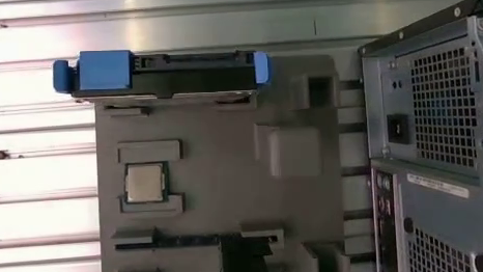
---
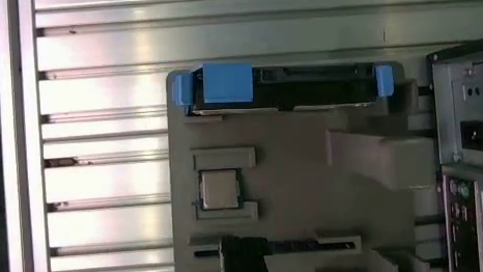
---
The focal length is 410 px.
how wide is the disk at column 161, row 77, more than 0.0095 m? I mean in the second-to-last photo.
yes
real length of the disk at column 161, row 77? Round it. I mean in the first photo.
about 0.11 m
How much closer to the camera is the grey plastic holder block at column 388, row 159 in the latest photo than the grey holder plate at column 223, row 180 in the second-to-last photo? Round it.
0.13 m
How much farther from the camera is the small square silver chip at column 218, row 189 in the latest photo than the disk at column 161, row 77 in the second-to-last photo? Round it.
0.13 m
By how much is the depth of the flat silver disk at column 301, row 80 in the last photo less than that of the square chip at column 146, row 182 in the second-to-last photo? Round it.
0.13 m
